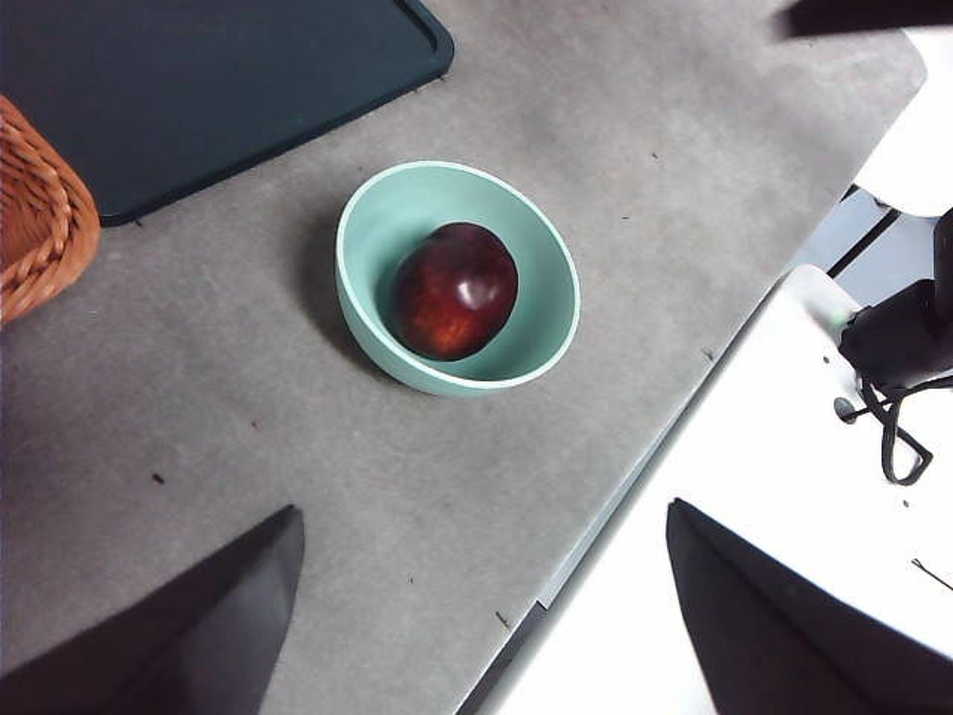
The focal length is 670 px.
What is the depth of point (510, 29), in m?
0.486
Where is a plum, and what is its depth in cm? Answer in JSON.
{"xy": [453, 291], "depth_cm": 30.8}
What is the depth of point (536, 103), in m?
0.464
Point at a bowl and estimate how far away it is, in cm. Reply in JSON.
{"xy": [553, 268], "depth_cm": 34.6}
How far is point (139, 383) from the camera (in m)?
0.285
